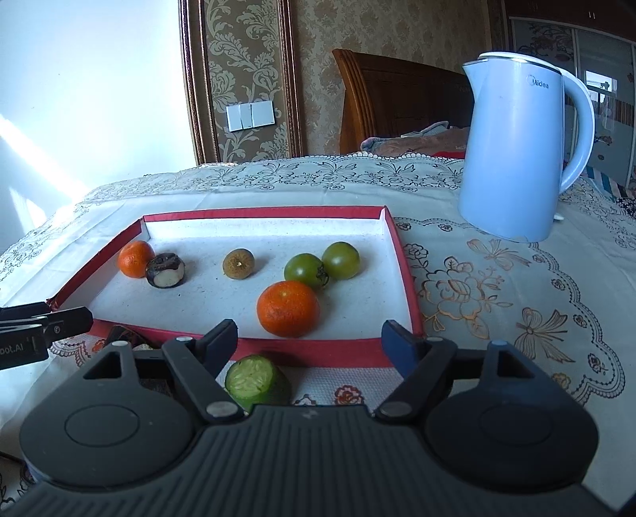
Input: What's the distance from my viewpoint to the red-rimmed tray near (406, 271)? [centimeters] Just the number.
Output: 22.0
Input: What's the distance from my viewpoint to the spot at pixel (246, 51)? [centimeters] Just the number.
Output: 82.7
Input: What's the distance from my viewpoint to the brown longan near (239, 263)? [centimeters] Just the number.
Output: 26.3
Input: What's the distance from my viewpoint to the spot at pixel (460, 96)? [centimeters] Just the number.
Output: 157.4
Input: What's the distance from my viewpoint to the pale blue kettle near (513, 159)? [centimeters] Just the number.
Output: 27.7
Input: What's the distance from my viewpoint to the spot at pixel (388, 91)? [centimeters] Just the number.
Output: 118.0
